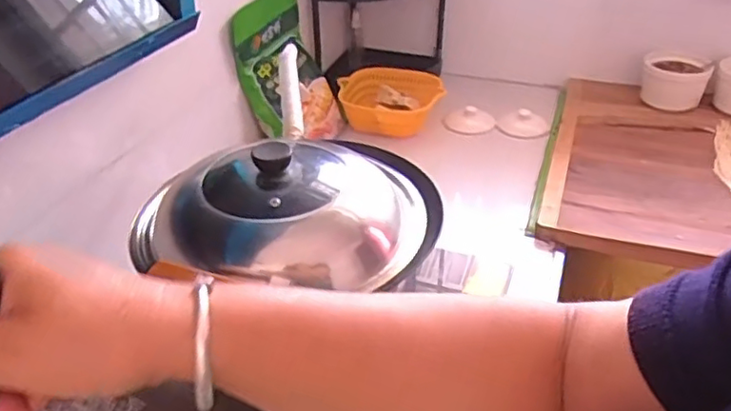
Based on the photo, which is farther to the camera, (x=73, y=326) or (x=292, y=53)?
(x=292, y=53)

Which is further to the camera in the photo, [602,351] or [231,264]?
[231,264]

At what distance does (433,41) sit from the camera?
1481 millimetres

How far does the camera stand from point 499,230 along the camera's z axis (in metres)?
1.395

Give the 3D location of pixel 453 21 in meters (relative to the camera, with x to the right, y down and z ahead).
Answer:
(0.206, -0.431, 1.467)

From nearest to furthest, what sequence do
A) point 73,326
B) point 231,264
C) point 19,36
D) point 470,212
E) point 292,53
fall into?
point 73,326, point 231,264, point 292,53, point 470,212, point 19,36

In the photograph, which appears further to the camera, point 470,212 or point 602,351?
point 470,212

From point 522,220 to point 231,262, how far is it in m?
0.908

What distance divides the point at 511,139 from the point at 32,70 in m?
1.562

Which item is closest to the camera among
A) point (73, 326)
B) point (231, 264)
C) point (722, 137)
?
point (73, 326)

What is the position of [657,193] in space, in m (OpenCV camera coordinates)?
(0.496, -0.020, 1.065)

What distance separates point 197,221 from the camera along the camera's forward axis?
0.609 m

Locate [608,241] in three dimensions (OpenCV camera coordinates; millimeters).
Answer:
(377, 55, 970)

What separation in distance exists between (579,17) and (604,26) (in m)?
0.059

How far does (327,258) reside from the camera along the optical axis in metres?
0.622

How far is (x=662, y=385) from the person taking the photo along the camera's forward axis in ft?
0.803

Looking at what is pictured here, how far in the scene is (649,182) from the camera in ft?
3.583

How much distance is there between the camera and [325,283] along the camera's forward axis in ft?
2.034

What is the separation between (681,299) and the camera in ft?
0.826

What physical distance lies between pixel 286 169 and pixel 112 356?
0.423m

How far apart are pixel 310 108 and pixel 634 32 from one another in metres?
0.740

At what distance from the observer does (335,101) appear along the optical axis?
124.2cm

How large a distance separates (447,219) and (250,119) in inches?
19.64
